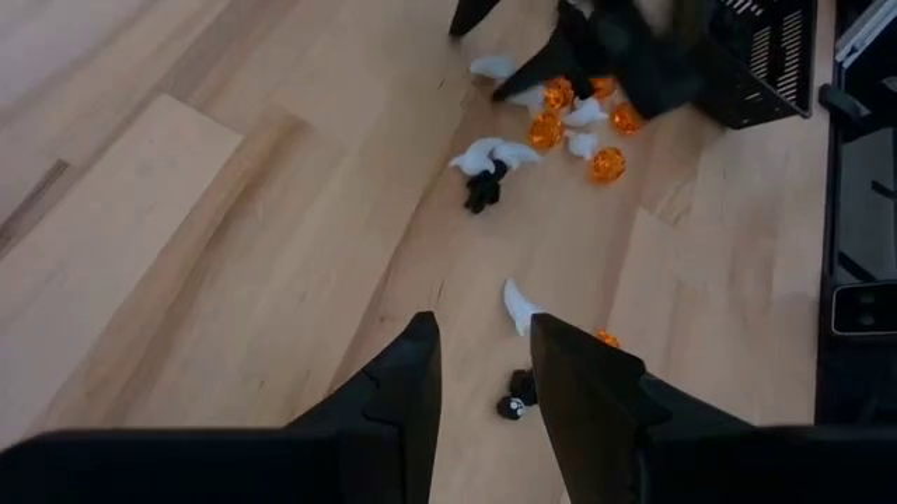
Prompt: What's the fingertip-to-target distance if the target is the white ghost at x=586, y=114 in centimetres?
Response: About 24.5 cm.

